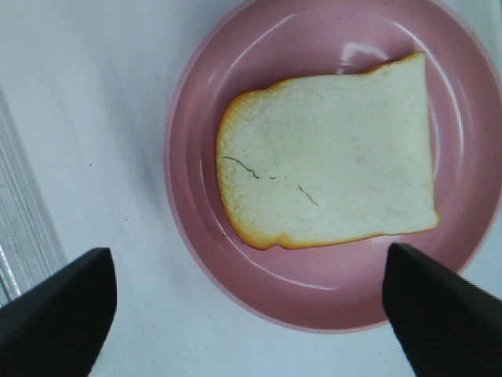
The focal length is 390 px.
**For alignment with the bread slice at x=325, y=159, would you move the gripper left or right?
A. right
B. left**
A

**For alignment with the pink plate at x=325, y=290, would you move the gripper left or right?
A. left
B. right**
B

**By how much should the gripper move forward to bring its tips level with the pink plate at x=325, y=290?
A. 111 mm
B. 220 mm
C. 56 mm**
A

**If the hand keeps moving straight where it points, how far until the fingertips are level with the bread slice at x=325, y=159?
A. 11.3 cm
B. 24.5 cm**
A

